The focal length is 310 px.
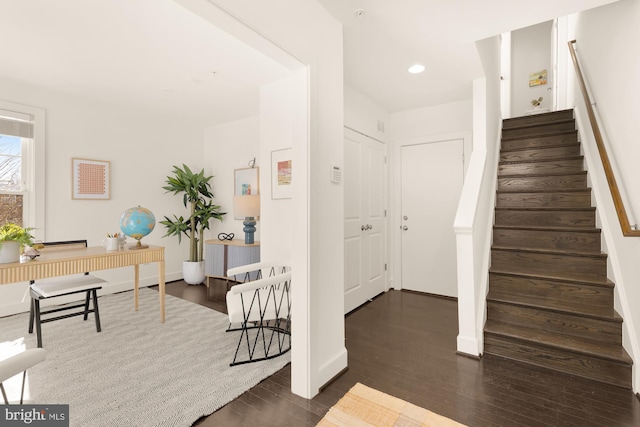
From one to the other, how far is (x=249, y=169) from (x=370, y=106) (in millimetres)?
2034

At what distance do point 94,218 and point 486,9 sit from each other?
191 inches

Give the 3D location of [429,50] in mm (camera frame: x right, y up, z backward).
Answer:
(950, 1414, -2693)

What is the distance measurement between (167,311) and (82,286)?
2.93 feet

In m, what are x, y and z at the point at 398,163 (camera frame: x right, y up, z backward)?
(1.12, 0.71, -4.41)

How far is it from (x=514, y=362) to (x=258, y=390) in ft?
6.40

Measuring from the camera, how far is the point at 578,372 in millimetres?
2221

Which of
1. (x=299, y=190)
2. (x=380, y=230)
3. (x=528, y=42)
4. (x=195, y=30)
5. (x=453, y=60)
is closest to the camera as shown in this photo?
(x=299, y=190)

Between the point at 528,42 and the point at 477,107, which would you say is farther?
the point at 528,42

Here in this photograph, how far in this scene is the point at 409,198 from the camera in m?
4.36

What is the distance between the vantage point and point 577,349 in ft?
7.30

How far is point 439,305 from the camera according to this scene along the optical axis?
3775 millimetres

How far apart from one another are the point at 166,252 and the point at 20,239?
2675 mm

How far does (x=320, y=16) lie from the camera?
205 centimetres

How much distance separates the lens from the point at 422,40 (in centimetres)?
252

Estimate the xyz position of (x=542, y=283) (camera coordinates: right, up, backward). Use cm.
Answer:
(192, -60, -267)

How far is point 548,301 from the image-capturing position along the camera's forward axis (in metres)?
2.60

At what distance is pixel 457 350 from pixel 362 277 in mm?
1430

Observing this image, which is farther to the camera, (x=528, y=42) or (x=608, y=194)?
(x=528, y=42)

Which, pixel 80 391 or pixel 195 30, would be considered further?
pixel 195 30

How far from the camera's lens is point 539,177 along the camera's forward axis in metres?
3.43

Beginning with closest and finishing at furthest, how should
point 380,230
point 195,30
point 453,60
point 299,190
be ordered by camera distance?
point 299,190 < point 195,30 < point 453,60 < point 380,230

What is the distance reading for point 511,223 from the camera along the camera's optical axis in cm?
331
